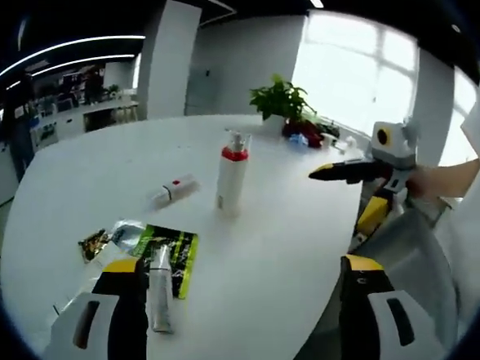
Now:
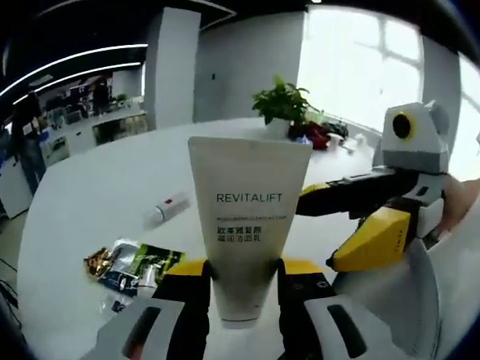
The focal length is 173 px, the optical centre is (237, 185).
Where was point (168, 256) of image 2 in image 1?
[179, 238]
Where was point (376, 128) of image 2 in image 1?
[366, 132]
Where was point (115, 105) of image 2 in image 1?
[107, 96]
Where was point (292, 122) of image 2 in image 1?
[288, 120]
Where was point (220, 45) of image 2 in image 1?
[218, 42]
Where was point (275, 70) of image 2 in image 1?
[272, 70]
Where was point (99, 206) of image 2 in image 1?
[95, 187]
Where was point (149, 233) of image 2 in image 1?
[154, 215]
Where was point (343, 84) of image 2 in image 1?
[336, 88]
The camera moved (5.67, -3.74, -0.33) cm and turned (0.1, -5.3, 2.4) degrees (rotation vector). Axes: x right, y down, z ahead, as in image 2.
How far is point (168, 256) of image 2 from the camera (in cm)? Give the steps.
Same point in image 1: (179, 238)
Lens distortion: too large to triangulate
Estimated depth ≈ 27.5 cm
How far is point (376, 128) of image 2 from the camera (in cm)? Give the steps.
Same point in image 1: (366, 132)
Lens distortion: too large to triangulate
Estimated depth ≈ 150.0 cm
